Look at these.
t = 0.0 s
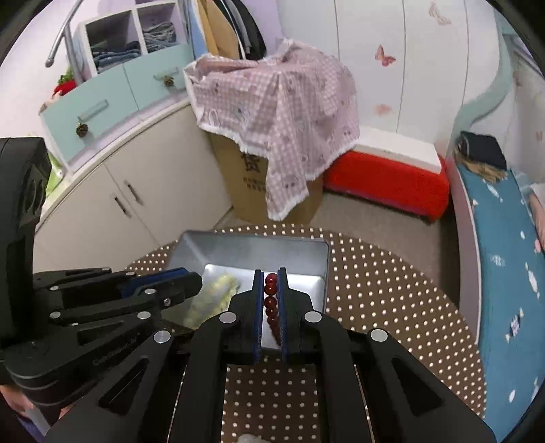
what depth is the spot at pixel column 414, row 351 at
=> It's roughly 142 mm from the lens.
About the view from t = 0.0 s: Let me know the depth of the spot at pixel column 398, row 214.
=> 1138 mm or so.
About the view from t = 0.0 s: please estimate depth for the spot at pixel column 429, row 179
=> The spot at pixel column 429, row 179 sits about 846 mm away.
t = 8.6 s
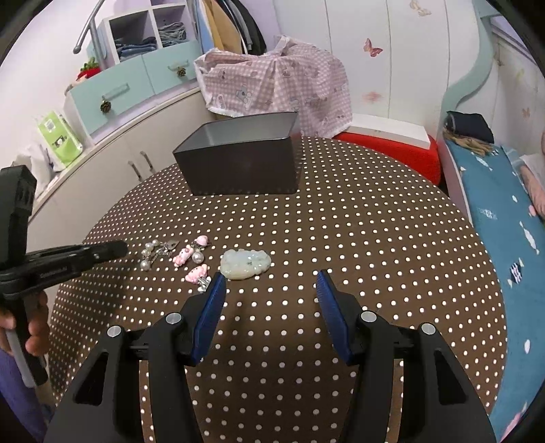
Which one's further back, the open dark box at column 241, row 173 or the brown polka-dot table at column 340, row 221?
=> The open dark box is further.
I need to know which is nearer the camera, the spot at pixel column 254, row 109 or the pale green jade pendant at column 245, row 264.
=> Pretty sure it's the pale green jade pendant at column 245, row 264.
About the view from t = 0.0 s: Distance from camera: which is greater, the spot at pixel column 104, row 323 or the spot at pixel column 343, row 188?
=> The spot at pixel column 343, row 188 lies farther out.
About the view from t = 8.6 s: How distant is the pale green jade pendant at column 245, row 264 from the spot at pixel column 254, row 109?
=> Somewhere around 795 mm.
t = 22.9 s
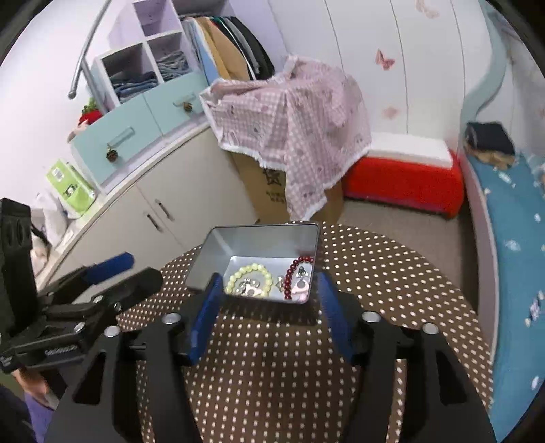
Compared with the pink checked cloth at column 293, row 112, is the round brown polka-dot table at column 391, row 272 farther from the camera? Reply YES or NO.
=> NO.
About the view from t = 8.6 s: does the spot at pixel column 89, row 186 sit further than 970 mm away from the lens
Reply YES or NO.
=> NO.
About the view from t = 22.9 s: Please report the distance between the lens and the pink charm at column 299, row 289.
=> It's roughly 243 mm from the lens.
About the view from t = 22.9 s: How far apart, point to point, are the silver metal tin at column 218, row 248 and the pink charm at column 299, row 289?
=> Somewhere around 122 mm.
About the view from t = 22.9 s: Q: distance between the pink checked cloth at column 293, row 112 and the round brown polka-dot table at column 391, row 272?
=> I'd say 637 mm.
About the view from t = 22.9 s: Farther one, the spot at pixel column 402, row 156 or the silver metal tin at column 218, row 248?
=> The spot at pixel column 402, row 156 is further away.
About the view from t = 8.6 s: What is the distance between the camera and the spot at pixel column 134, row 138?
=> Close to 682 mm.
